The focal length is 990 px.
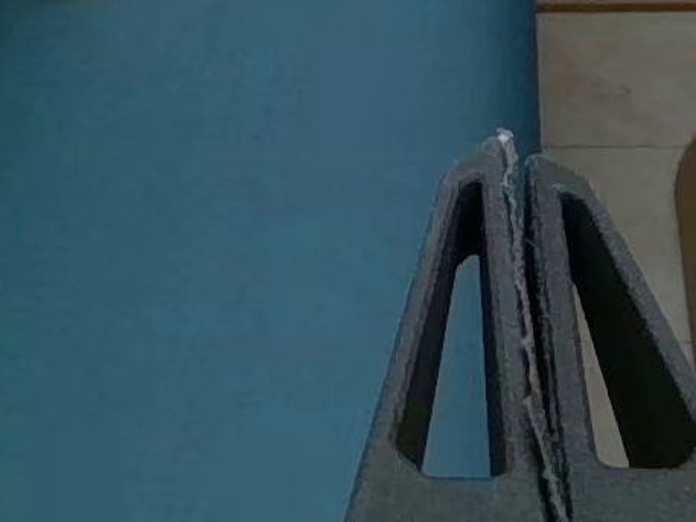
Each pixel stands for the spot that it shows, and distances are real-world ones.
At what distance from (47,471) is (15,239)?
8.45 inches

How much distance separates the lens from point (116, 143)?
0.846 meters

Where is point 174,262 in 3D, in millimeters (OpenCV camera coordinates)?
(-127, 0, 749)

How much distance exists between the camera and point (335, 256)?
73.5 centimetres

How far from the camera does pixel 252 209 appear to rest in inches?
30.53

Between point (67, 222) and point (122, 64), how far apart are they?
7.70 inches

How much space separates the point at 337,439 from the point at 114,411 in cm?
15.0

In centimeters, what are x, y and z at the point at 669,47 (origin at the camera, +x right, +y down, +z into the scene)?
(53.4, -35.4, 159.4)

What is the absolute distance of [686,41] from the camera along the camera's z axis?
1.601 meters

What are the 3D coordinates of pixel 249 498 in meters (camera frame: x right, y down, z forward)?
(-0.058, 0.143, 0.615)

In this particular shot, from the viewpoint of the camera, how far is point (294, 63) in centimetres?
88.8

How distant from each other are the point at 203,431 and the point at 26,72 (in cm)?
44.3

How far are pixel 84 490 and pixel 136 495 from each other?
34 mm

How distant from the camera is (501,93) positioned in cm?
83.4

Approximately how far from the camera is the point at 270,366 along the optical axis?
0.678m

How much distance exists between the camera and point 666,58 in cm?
157.9

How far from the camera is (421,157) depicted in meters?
0.792
